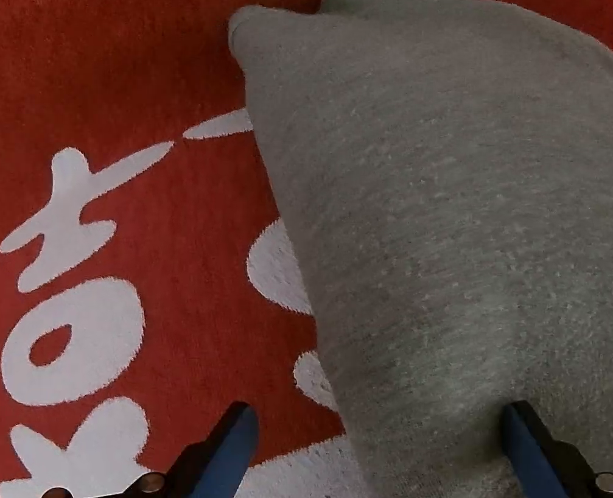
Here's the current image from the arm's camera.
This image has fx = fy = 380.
[request] Tell me the distance between the camera and the folded grey garment @ <498, 231>. Not visible? Then just say "None".
[reply] about 11.3 cm
